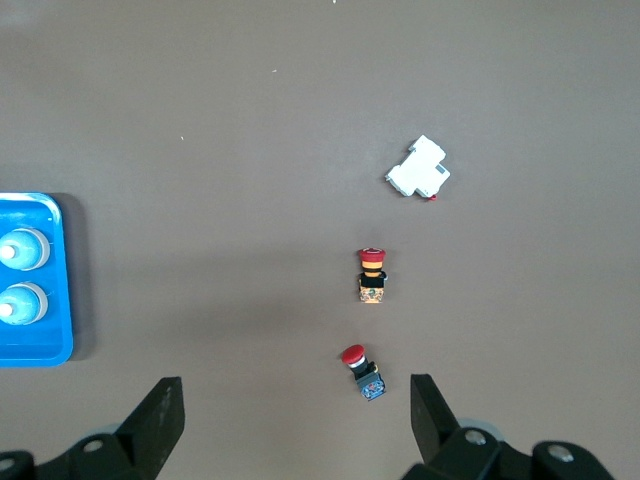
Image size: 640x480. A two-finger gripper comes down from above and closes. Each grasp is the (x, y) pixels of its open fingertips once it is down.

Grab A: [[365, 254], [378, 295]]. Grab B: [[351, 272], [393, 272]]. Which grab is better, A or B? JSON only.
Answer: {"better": "B", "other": "too_narrow"}

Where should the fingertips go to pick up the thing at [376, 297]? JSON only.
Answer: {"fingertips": [[353, 275], [391, 274]]}

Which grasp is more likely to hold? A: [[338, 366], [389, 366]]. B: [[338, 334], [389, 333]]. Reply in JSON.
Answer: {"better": "A", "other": "misses"}

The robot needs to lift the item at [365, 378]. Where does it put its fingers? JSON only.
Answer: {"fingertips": [[348, 378], [381, 359]]}

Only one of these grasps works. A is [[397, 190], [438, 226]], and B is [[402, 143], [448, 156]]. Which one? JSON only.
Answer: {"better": "B", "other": "finger_hits_object"}

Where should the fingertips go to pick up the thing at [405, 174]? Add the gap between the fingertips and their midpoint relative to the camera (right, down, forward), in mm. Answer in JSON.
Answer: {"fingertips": [[402, 148], [439, 197]], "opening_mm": 90, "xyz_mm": [143, -100, 561]}

